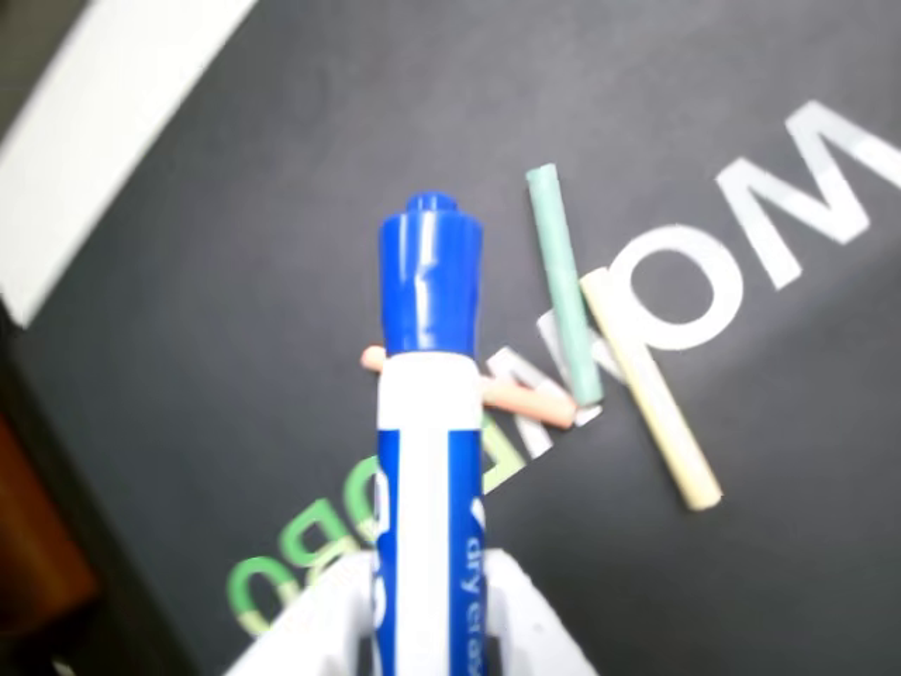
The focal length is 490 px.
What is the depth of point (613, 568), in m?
0.171
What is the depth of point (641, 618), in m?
0.169
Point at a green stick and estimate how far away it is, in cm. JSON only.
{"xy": [563, 282], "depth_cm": 16.0}
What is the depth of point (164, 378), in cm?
23.4
